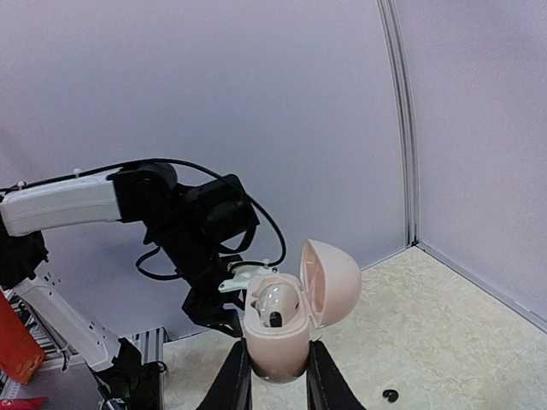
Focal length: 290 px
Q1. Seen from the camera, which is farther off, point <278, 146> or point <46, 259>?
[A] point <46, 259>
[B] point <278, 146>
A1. [B]

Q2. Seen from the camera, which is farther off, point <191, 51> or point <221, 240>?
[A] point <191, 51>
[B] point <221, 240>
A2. [A]

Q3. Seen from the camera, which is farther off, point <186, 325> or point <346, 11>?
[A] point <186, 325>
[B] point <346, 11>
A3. [A]

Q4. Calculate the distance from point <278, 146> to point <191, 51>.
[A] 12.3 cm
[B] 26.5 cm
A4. [B]

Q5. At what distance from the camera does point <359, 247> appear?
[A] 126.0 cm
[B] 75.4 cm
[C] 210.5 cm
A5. [B]

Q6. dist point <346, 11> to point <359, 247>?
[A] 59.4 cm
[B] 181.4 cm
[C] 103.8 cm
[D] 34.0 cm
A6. [A]

